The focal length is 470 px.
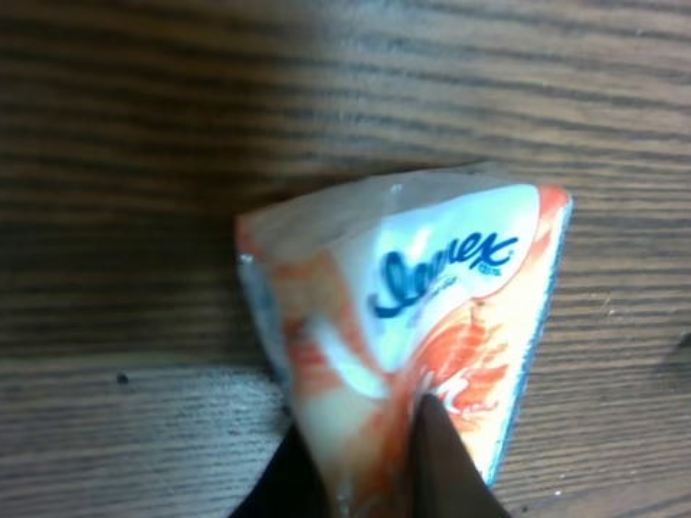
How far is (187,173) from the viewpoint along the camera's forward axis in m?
0.08

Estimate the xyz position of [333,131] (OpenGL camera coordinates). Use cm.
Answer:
(-0.2, 2.2, -8.3)

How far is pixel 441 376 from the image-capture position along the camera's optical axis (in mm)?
90

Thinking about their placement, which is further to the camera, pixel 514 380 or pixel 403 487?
pixel 514 380

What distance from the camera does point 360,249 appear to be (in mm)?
72

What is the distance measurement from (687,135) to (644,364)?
0.203 feet

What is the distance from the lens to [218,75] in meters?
0.07

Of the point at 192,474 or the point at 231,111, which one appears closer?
the point at 231,111

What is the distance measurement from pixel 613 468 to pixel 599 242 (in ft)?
0.27

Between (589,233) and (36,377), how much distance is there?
0.386 ft

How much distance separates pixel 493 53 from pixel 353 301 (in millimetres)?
51

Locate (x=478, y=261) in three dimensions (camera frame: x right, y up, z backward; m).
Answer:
(0.024, 0.000, -0.084)

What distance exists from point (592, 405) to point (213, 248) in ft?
0.36

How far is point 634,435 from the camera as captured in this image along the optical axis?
0.444ft

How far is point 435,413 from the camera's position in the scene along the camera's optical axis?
0.08 metres

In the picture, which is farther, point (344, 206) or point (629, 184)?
point (629, 184)

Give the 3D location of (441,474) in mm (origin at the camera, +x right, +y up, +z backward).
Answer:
(13, -29, -63)

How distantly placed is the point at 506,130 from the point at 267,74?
45 mm

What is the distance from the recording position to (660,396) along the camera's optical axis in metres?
0.13

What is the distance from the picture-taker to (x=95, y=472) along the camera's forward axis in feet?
0.34

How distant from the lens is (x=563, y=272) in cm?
10.5
